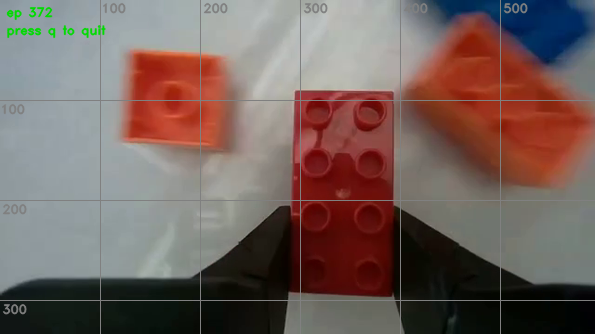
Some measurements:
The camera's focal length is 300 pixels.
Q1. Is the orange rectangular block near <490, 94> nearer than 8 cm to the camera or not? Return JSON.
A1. {"estimate": false}

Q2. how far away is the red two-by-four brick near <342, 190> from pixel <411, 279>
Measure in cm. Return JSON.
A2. {"estimate_cm": 3.0}

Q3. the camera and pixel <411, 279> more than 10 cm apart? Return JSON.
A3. {"estimate": false}

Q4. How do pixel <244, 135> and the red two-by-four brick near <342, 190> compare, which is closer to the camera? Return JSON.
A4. {"estimate": "red two-by-four brick near <342, 190>"}

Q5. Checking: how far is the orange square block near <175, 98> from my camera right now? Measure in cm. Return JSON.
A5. {"estimate_cm": 10.3}

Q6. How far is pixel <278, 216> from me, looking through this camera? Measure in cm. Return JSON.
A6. {"estimate_cm": 9.6}

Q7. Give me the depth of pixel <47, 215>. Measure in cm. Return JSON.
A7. {"estimate_cm": 12.4}

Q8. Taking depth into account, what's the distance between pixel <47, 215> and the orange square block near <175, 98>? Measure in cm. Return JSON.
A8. {"estimate_cm": 7.9}

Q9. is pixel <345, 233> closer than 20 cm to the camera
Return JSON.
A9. {"estimate": true}

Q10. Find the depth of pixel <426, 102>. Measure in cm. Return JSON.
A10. {"estimate_cm": 11.9}

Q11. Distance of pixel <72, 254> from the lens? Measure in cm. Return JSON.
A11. {"estimate_cm": 12.4}

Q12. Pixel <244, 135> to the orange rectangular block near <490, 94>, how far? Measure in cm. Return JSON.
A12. {"estimate_cm": 9.5}

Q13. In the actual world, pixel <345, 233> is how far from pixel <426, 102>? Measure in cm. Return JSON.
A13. {"estimate_cm": 6.6}

